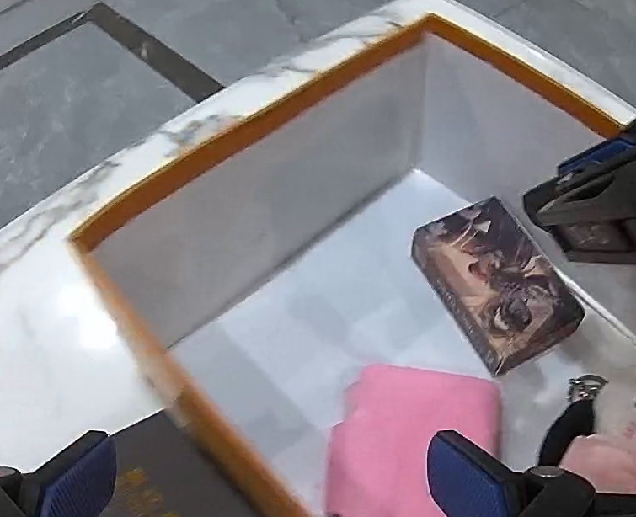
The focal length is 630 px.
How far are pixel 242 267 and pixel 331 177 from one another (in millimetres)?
66

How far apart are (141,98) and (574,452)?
997mm

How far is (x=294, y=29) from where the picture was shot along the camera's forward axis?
1.17m

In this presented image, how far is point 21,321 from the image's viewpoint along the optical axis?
33.3cm

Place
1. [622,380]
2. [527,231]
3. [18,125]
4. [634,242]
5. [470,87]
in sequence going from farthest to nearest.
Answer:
1. [18,125]
2. [527,231]
3. [470,87]
4. [622,380]
5. [634,242]

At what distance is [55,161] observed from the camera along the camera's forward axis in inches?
38.41

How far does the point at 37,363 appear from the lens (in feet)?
1.04

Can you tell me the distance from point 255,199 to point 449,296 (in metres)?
0.11

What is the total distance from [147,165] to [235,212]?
144mm

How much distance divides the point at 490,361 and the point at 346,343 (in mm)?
74

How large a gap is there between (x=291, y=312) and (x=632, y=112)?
31.1cm

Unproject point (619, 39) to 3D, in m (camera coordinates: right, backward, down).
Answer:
(0.643, -1.178, -0.470)

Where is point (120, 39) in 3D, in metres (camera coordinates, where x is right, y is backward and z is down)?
(-0.390, -1.175, -0.446)

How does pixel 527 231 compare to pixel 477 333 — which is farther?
pixel 527 231

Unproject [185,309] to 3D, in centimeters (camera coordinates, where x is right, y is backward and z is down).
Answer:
(-6.5, -30.6, 2.5)

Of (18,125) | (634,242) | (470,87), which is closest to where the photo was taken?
(634,242)

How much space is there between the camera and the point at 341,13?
3.953ft

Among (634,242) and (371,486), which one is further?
(371,486)

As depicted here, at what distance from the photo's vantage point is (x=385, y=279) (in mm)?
343

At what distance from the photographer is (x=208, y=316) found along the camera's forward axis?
0.32m

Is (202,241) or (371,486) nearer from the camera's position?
(371,486)

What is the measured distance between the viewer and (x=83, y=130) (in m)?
1.02

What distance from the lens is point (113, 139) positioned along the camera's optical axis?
100.1 cm
